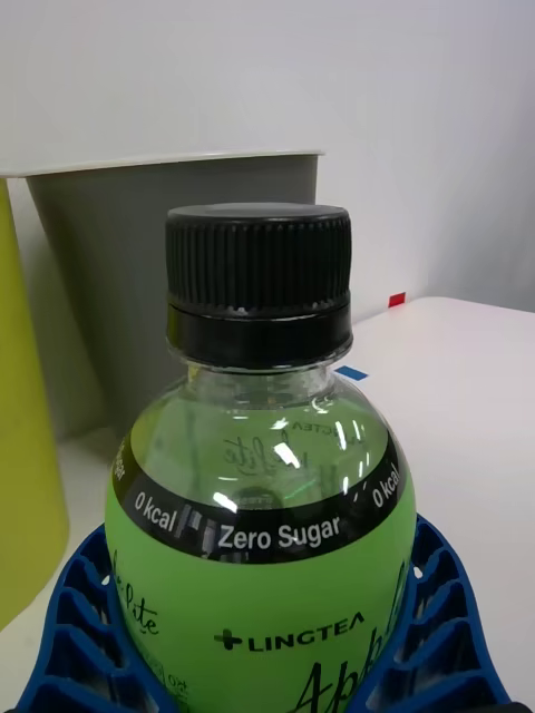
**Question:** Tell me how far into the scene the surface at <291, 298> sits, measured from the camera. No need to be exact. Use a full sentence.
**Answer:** The surface at <291, 298> is at a depth of 0.08 m.

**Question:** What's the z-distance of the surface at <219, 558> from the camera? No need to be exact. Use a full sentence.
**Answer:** The camera's distance to the surface at <219, 558> comes out to 0.09 m.

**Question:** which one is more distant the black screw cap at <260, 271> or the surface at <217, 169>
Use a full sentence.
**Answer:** From the camera's viewpoint, the farther of the black screw cap at <260, 271> and the surface at <217, 169> is the surface at <217, 169>.

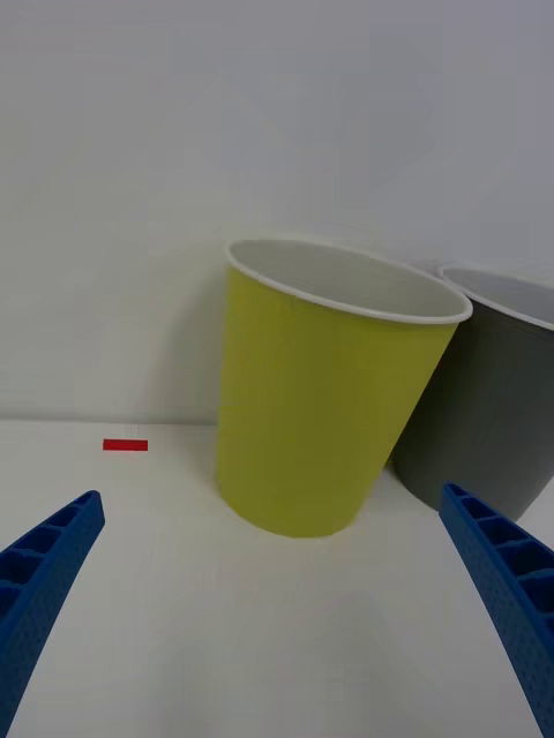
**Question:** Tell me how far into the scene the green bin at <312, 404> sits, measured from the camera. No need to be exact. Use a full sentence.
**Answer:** The green bin at <312, 404> is at a depth of 0.34 m.

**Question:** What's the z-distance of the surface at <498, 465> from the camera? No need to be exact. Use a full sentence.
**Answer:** The camera's distance to the surface at <498, 465> comes out to 0.43 m.

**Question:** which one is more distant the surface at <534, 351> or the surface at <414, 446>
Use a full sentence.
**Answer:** From the camera's viewpoint, the farther of the surface at <534, 351> and the surface at <414, 446> is the surface at <414, 446>.

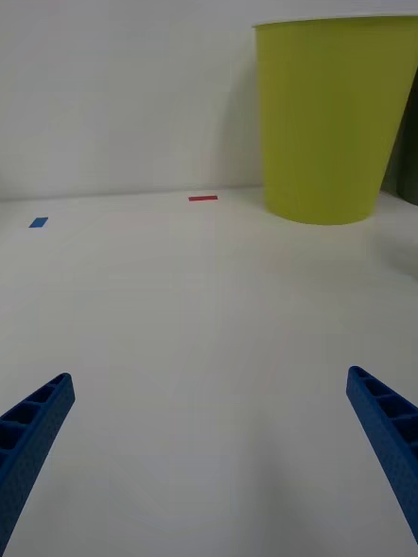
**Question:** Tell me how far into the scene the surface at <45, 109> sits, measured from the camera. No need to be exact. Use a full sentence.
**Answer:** The surface at <45, 109> is at a depth of 0.55 m.

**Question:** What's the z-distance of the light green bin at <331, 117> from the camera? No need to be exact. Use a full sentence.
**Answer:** The camera's distance to the light green bin at <331, 117> comes out to 0.42 m.

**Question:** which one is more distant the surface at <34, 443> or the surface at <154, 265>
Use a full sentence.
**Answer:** From the camera's viewpoint, the farther of the surface at <34, 443> and the surface at <154, 265> is the surface at <154, 265>.

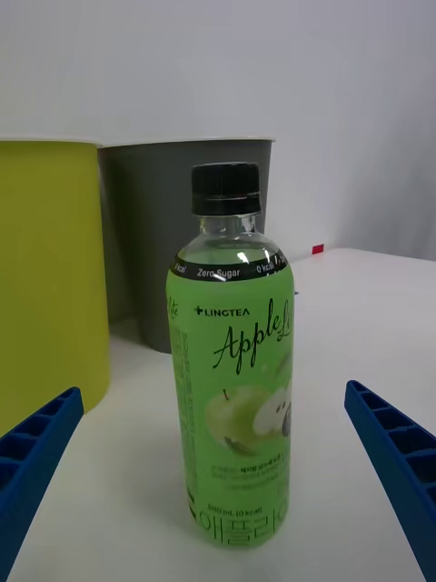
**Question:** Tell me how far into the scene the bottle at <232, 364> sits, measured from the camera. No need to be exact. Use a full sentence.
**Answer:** The bottle at <232, 364> is at a depth of 0.16 m.

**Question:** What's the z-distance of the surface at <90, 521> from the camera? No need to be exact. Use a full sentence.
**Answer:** The camera's distance to the surface at <90, 521> comes out to 0.22 m.

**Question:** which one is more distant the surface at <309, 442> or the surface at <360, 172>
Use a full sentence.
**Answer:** From the camera's viewpoint, the farther of the surface at <309, 442> and the surface at <360, 172> is the surface at <360, 172>.

